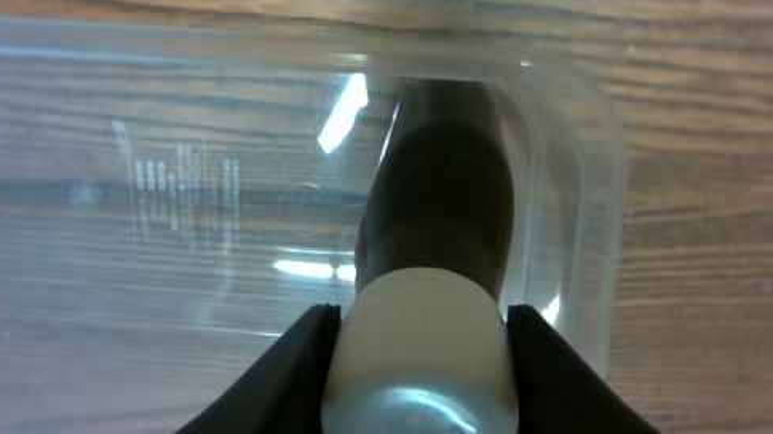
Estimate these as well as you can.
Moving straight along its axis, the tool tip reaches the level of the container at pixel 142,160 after one hundred millimetres.
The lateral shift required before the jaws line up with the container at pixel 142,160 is one hundred two millimetres to the left.
